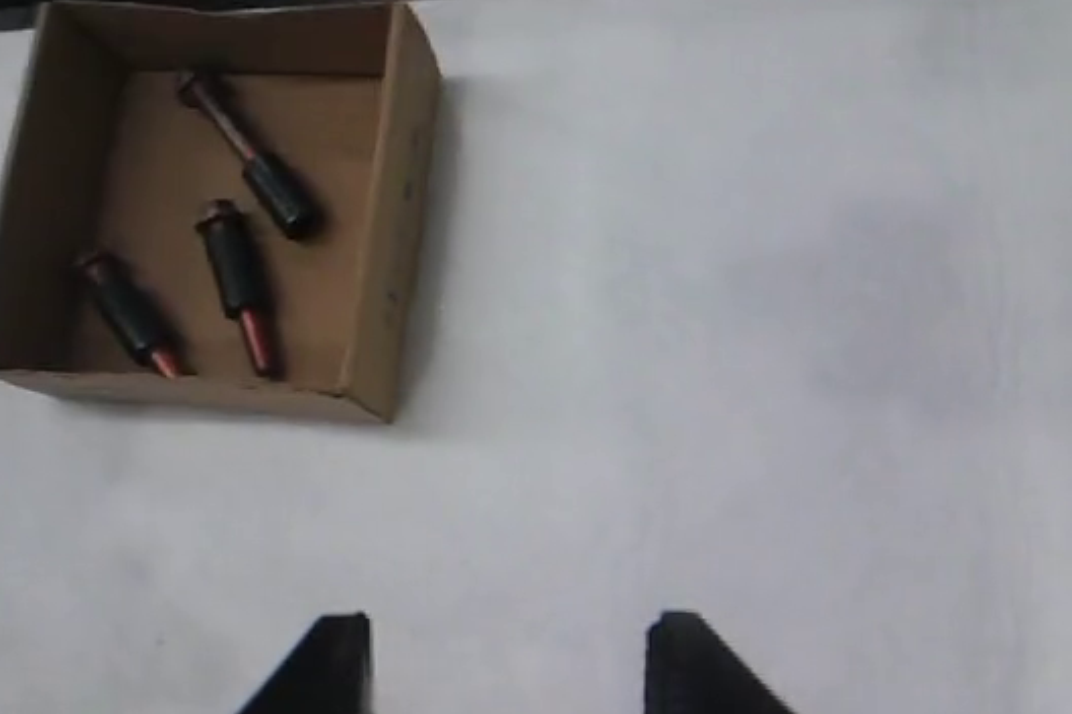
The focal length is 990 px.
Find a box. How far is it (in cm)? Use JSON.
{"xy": [392, 203], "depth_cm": 35.4}
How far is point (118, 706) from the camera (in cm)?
37.9
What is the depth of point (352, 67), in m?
0.398
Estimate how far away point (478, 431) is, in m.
0.373
